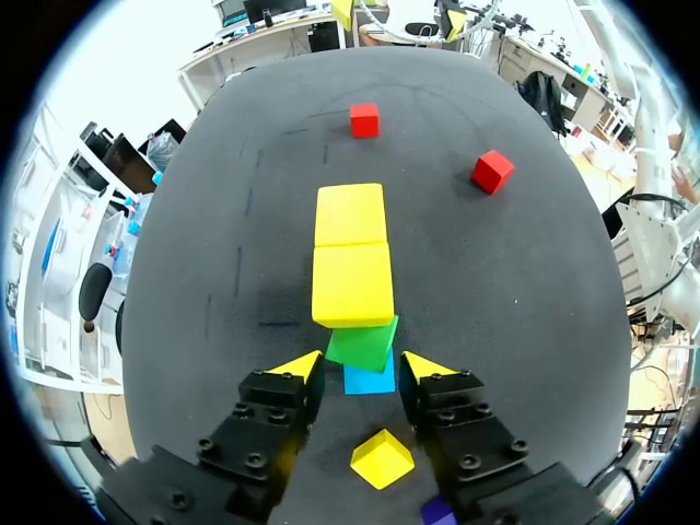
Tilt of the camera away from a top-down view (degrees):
22
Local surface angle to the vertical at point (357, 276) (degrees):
88
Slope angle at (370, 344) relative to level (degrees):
2
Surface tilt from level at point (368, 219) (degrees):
1
